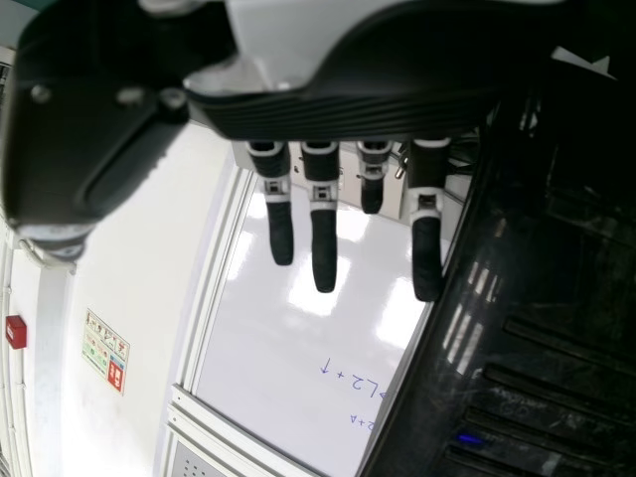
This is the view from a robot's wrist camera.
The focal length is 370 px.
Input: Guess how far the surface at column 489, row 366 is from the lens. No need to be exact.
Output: about 7cm
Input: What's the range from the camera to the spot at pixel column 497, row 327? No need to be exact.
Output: about 7cm
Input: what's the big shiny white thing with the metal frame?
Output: it looks like a whiteboard.
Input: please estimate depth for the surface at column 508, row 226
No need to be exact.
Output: about 7cm
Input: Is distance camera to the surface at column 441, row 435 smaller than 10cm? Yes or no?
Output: yes
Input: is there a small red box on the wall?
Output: yes, over on the left.
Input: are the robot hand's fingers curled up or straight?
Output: the fingers are mostly straight.
